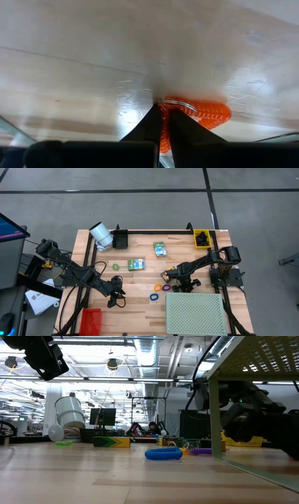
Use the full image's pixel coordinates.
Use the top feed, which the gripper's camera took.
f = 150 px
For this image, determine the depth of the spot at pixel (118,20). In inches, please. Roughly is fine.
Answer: The spot at pixel (118,20) sits about 2 in away.
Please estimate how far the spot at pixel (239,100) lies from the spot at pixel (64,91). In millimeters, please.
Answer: Around 105 mm.
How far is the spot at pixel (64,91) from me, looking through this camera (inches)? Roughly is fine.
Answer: Roughly 3 in from the viewpoint.
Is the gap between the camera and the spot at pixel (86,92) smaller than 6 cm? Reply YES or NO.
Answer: NO
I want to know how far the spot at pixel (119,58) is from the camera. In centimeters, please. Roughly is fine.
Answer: 6 cm, roughly.
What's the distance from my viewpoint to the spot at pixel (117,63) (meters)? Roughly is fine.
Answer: The spot at pixel (117,63) sits about 0.06 m away.
